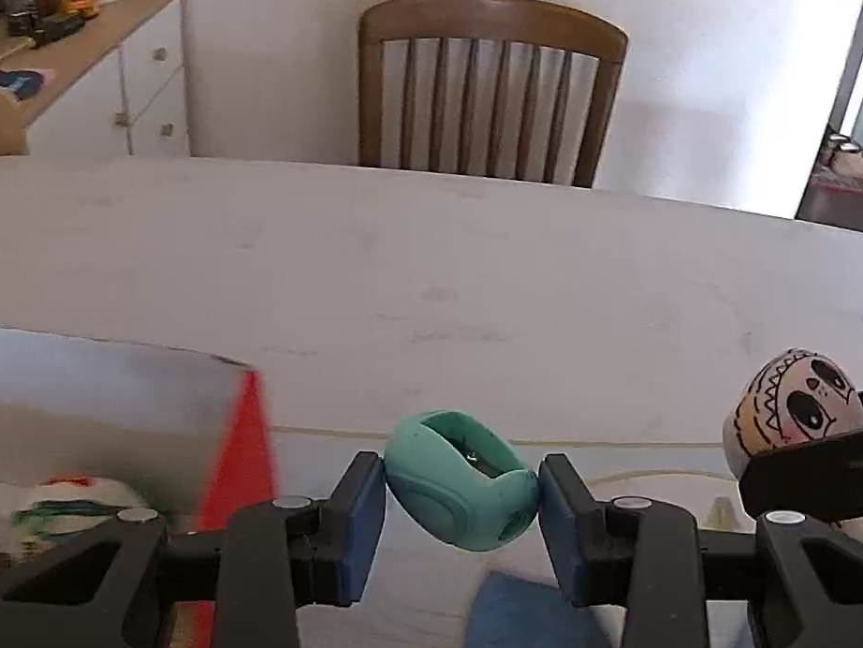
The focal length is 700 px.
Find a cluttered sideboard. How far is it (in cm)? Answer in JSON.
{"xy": [95, 53], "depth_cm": 76.8}
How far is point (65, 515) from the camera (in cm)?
23.7
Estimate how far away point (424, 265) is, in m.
0.509
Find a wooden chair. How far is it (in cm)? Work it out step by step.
Position in the image: (493, 89)
Opposite edges: (357, 73), (616, 98)
Apparent span = sqrt((616 - 357)^2 + (98 - 73)^2) = 260 px
Real span: about 43.9 cm
Depth = focal length * real span / apparent span = 700 * 43.9 / 260 = 118.2 cm
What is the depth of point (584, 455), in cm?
38.4
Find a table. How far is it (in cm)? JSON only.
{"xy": [470, 276], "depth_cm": 50.4}
